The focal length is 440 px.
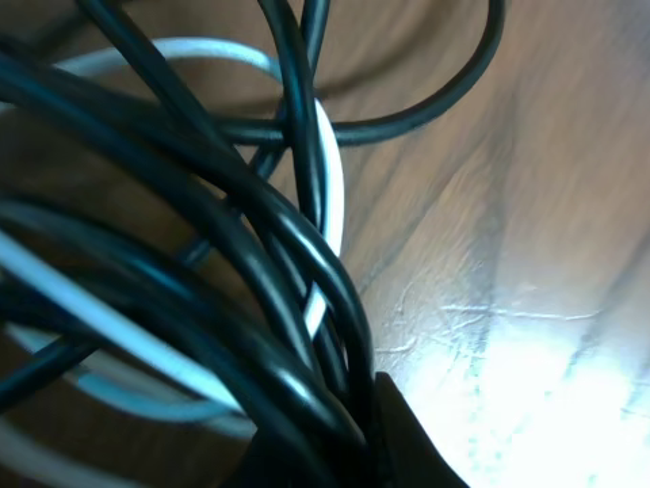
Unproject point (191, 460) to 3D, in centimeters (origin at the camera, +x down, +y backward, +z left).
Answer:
(5.9, -12.0, 3.6)

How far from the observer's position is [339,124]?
120 millimetres

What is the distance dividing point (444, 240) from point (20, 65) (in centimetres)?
10.5

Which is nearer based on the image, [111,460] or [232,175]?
[232,175]

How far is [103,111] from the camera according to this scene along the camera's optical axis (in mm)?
75

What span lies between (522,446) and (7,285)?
0.138 metres

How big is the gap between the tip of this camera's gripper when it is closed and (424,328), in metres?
0.042

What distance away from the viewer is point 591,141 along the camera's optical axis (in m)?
0.134

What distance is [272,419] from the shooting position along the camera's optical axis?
7.2cm

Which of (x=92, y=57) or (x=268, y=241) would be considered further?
(x=92, y=57)

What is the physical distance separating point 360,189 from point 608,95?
0.281 feet

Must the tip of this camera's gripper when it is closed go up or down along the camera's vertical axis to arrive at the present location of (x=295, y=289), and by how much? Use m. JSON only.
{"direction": "up", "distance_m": 0.025}

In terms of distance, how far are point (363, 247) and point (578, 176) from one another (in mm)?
71

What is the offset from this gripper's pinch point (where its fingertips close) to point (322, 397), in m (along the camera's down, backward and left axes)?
(-0.008, 0.020, 0.003)

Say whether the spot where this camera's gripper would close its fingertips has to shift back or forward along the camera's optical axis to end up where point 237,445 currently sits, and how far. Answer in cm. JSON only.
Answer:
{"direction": "forward", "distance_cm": 2.6}

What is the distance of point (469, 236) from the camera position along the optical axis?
0.424 ft

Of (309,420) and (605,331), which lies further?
(605,331)

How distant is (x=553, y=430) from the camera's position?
0.128 m

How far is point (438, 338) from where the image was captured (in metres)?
0.127

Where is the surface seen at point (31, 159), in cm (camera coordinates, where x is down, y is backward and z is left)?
(-2.3, -12.1, 7.9)

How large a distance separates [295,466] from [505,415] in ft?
0.287

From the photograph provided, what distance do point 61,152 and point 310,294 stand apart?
85 millimetres

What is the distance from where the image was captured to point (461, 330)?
0.128m

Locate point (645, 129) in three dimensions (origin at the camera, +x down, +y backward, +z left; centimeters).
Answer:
(-3.7, -13.5, -10.2)

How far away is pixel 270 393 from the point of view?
2.87 inches
